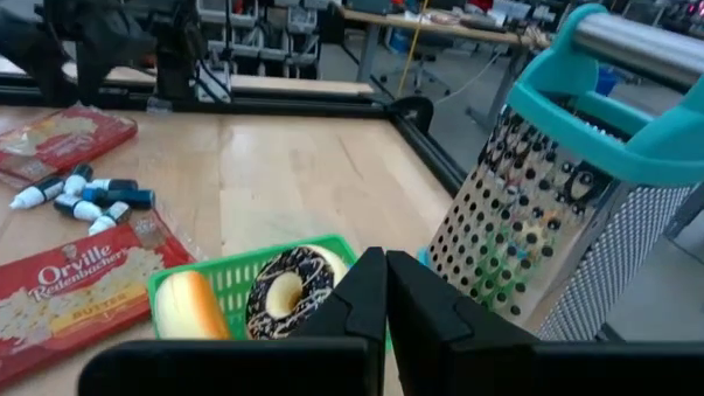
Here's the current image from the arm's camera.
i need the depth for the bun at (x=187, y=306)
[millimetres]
217mm, roughly.
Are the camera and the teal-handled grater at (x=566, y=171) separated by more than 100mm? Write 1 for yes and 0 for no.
1
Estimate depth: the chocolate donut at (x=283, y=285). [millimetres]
The depth is 258mm.
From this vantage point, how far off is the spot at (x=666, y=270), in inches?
Roughly 74.5in from the viewpoint.
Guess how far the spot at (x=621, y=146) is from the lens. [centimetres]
Roughly 20.0cm from the viewpoint.
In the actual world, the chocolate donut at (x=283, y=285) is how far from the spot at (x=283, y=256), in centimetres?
My estimate is 2.2cm.
